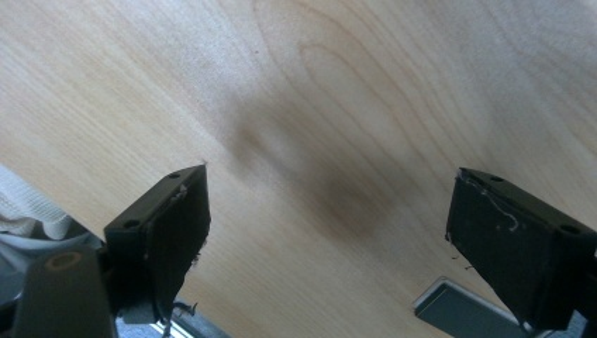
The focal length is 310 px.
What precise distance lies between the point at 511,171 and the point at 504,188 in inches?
1.62

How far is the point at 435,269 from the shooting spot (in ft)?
0.419

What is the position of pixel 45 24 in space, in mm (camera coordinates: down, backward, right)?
(-50, -106, -88)

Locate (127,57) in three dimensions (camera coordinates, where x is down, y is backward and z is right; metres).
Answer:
(-0.040, -0.108, -0.060)

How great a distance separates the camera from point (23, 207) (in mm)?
137

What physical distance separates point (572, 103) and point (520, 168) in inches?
0.99

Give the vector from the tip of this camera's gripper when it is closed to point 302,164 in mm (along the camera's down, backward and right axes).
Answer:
(-8, -4, -7)

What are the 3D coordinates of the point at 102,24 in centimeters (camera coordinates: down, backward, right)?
(-4.9, -10.4, -6.7)

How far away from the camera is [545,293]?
0.203 ft

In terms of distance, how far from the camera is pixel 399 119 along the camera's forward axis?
10.6 cm

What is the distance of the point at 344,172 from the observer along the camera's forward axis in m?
0.116

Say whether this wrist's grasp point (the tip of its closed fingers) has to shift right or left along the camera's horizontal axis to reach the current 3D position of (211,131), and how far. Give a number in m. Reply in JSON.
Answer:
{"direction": "left", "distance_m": 0.041}

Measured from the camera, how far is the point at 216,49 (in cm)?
10.3

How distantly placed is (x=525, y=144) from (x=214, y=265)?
13.3cm

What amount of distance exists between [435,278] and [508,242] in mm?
66

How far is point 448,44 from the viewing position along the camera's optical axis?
96 mm

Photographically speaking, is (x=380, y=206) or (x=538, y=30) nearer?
(x=538, y=30)

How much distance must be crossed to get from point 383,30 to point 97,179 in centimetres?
12.6

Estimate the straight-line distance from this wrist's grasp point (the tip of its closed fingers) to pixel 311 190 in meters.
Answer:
0.009

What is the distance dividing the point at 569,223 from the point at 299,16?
8.8 centimetres

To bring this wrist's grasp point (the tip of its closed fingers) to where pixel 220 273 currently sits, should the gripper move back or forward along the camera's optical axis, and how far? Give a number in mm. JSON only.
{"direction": "forward", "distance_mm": 29}

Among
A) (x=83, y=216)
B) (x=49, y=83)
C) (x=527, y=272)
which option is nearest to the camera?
(x=527, y=272)

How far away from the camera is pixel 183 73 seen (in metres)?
0.108

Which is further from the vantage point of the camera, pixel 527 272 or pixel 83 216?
pixel 83 216

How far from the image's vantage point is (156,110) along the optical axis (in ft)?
0.374

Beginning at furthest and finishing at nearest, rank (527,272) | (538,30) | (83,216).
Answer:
(83,216)
(538,30)
(527,272)

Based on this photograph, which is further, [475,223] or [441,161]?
[441,161]
